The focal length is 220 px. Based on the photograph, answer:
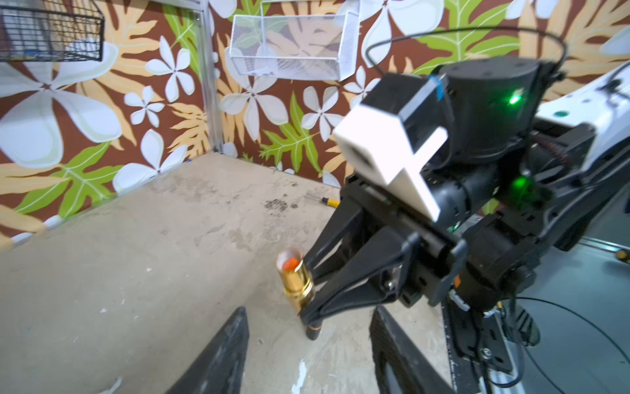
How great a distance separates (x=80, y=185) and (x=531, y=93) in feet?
2.387

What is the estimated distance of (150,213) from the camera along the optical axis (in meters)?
0.481

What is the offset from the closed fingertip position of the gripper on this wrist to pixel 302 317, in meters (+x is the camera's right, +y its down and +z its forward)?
(-0.007, 0.022, 0.044)

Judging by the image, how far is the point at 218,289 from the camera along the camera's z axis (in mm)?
356

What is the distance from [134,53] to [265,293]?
0.589m

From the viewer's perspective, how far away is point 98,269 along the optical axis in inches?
14.20

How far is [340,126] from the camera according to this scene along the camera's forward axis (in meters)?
0.118

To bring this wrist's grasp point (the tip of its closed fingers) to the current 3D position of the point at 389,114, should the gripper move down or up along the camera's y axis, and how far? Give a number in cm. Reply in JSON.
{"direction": "up", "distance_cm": 8.5}

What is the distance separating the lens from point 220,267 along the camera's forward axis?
0.389 meters

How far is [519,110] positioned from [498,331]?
350 millimetres

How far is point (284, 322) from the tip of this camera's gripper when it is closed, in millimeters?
267

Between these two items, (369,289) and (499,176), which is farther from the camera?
(499,176)

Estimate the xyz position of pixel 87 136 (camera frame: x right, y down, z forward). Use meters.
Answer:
(-0.478, -0.113, 0.468)

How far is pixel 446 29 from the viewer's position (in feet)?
1.516

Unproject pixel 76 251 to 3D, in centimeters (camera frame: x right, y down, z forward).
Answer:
(-41.2, 9.4, 38.4)

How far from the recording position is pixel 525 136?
16.5 cm

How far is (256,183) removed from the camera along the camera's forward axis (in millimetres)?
627

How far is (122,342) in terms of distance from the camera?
0.927 feet

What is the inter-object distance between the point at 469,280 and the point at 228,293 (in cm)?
38.3

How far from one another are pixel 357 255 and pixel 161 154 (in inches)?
27.34

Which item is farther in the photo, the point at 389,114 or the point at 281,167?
the point at 281,167

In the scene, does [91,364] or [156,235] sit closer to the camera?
[91,364]

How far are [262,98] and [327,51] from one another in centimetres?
24.5

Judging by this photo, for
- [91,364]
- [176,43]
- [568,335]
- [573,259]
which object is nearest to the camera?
[91,364]

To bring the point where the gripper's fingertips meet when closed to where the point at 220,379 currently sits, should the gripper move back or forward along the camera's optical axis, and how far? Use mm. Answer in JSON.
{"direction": "back", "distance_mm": 29}

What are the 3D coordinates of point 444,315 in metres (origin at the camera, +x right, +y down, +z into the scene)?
(0.216, 0.187, 0.362)

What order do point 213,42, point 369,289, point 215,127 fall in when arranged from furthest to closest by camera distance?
point 215,127 > point 213,42 > point 369,289
